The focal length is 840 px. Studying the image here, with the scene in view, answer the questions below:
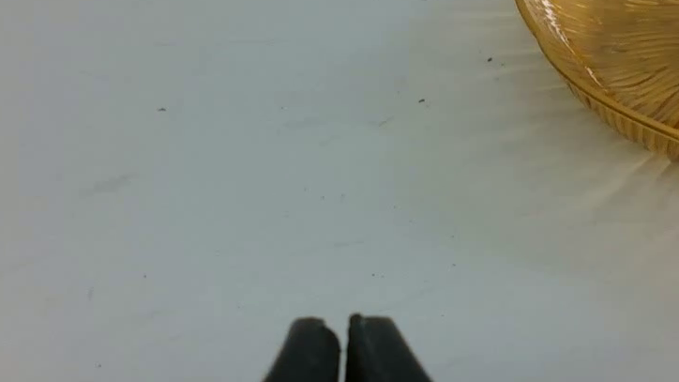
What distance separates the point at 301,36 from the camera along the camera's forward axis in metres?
0.391

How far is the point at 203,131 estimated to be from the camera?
1.128 feet

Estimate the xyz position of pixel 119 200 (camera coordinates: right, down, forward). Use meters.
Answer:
(-0.083, 0.004, 0.317)

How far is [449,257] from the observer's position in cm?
28.4

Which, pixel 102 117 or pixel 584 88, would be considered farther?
pixel 102 117

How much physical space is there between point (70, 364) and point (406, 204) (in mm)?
125

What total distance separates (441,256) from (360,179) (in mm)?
48

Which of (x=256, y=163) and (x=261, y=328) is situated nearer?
(x=261, y=328)

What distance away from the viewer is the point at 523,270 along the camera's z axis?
277 millimetres

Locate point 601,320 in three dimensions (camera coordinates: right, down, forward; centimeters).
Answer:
(7.9, 3.9, 25.9)

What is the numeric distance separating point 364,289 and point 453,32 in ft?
0.508

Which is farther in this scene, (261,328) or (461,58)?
(461,58)

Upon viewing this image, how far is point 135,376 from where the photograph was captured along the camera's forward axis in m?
0.259

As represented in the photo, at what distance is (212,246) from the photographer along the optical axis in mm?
297

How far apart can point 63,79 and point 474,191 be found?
193mm

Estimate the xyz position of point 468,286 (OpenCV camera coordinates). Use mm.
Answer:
(42, 31, 275)

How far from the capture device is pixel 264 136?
0.339 m

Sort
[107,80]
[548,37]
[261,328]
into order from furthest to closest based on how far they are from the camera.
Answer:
[107,80] → [548,37] → [261,328]

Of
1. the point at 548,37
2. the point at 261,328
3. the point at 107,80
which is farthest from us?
the point at 107,80

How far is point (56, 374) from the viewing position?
0.262 m

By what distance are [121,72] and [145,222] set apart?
100mm

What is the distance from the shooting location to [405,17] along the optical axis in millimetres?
395

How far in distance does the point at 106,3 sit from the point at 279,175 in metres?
0.167
